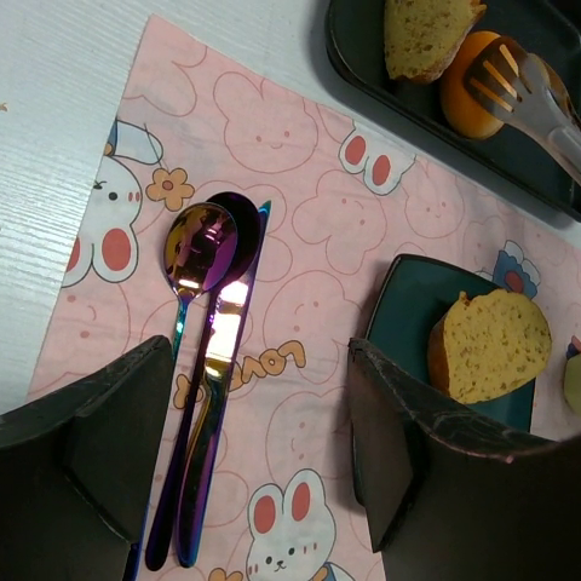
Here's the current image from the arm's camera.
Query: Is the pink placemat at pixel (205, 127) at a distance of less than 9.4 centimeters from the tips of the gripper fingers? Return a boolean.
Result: false
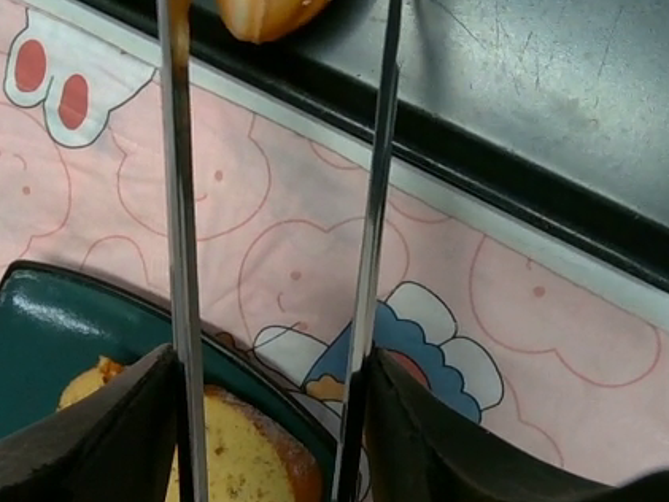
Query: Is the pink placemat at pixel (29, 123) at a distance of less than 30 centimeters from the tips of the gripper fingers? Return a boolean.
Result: true
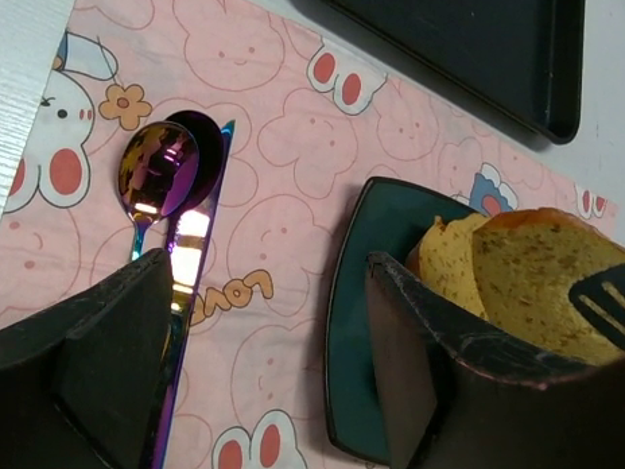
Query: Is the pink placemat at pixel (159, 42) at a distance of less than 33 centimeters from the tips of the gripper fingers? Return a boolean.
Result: true
